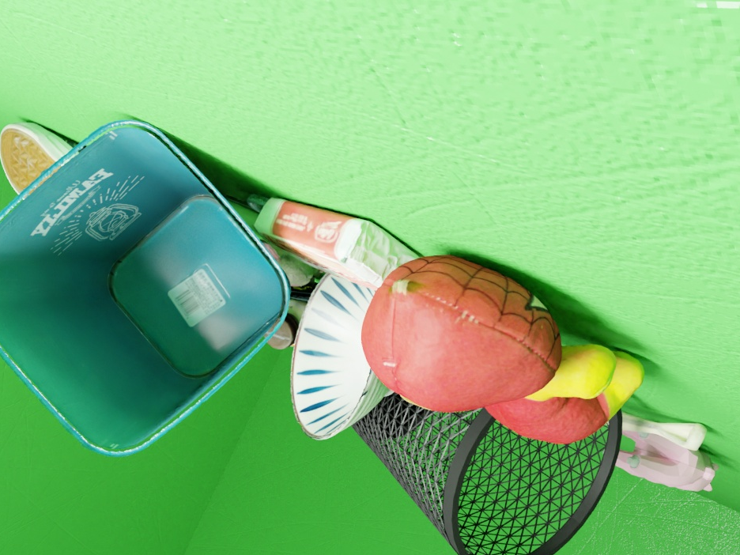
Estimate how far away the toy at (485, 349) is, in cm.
49.1
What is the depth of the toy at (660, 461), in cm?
91.2
